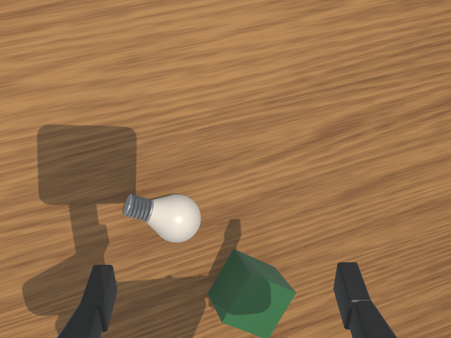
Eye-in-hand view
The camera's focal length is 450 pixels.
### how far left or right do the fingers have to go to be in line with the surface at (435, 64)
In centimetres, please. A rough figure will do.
15 cm right

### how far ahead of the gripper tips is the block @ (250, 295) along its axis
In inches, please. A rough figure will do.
3 in

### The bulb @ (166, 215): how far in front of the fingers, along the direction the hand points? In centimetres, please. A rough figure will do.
9 cm

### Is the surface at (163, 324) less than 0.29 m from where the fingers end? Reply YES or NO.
YES

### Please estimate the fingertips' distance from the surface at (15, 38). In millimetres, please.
174 mm

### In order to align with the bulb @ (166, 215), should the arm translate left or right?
Left

